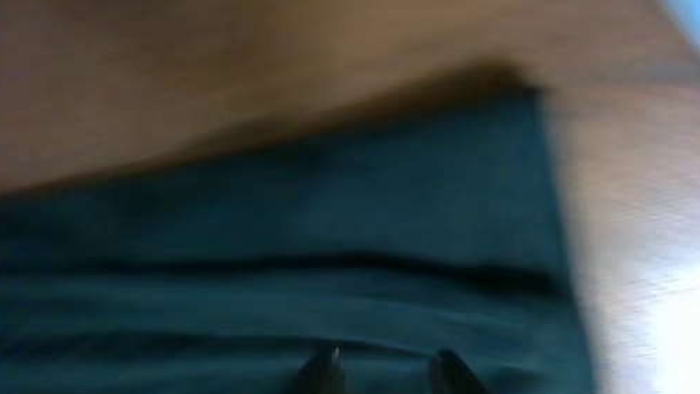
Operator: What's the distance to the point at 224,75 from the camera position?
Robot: 7.4 in
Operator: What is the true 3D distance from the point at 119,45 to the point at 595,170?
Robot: 7.7 in
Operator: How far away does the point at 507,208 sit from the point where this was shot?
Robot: 6.6 in
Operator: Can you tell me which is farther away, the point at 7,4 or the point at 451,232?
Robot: the point at 7,4
